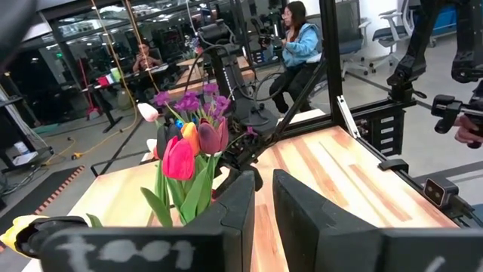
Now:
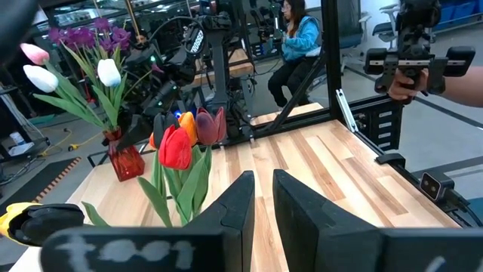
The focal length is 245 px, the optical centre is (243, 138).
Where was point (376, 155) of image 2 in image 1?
[379, 161]
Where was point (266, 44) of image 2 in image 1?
[267, 52]
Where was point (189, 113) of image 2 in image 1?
[192, 124]
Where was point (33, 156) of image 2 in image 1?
[37, 166]
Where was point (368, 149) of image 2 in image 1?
[371, 155]
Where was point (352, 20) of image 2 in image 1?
[352, 26]
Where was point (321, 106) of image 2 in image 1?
[323, 113]
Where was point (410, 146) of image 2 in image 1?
[413, 151]
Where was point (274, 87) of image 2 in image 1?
[275, 93]
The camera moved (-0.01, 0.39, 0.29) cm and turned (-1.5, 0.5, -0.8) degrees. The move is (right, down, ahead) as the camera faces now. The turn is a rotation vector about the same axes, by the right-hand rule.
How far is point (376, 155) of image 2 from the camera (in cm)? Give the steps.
Match in image 1: (379, 161)
Lens distortion: small
Without the rotation = (379, 161) rotated by (1.5, -0.5, 0.8) degrees = (376, 156)
Disparity in y = 156 − 155 = 1 px, too small to triangulate
Estimated depth ≈ 64.0 cm
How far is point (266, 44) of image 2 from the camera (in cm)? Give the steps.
Match in image 1: (267, 52)
Lens distortion: small
Without the rotation = (267, 52) rotated by (1.5, -0.5, 0.8) degrees = (266, 45)
Disparity in y = 45 − 44 = 1 px, too small to triangulate
Estimated depth ≈ 247.1 cm
